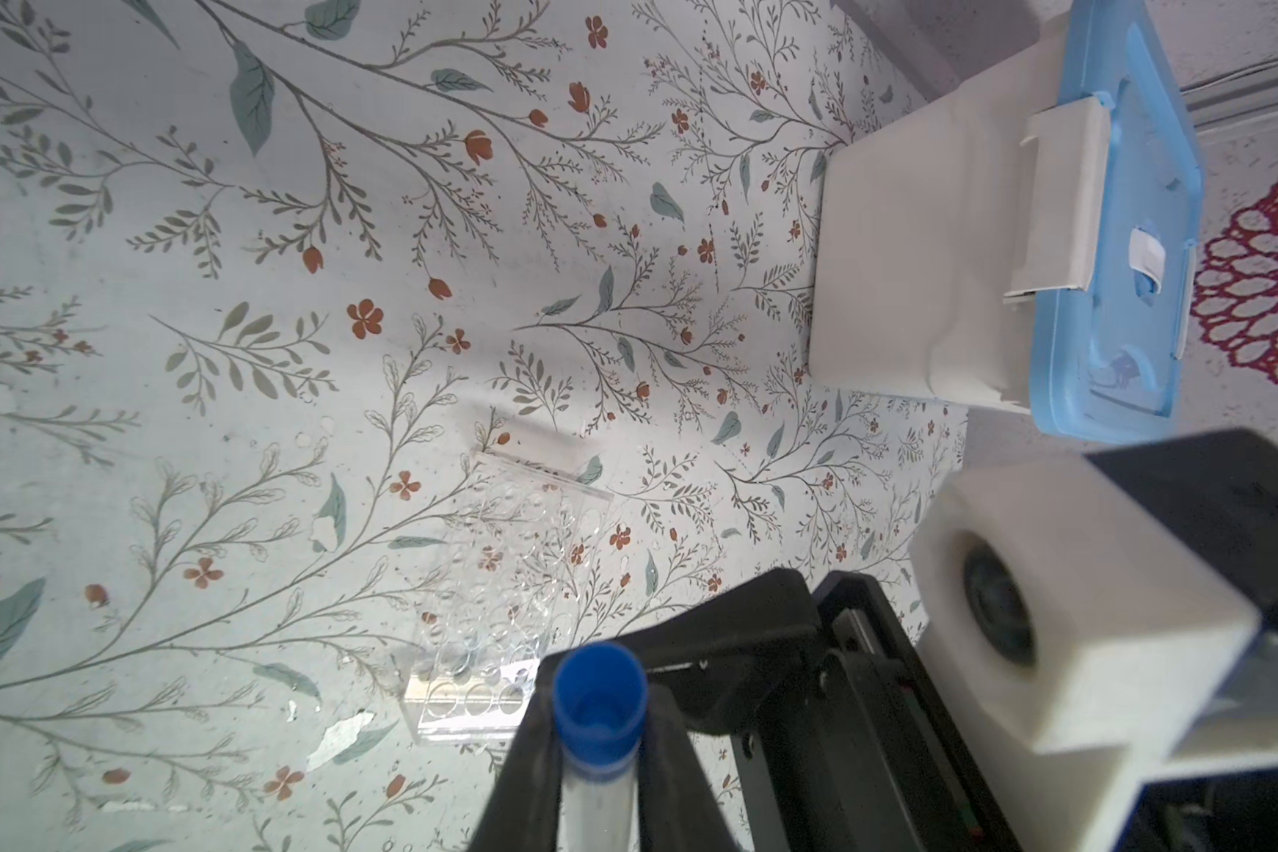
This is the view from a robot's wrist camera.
If a grasp were aimed at the exact centre of this view, on which side of the gripper would the blue lid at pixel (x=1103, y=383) be, left or right?
right
Poking the blue lid so it moves toward the image's vertical centre line: left or right side?
right
If the picture were mirrored top-to-bottom, would the blue lid then sit nearer the top edge than the blue cap at pixel (x=599, y=683)?
no
If you ran a tape measure from the lens to each object, which of the blue lid or the blue cap at pixel (x=599, y=683) would give the larger reading?
the blue lid
If the two objects were actually the same size, which would look bigger in the image, the blue lid or the blue cap at pixel (x=599, y=683)?
the blue cap
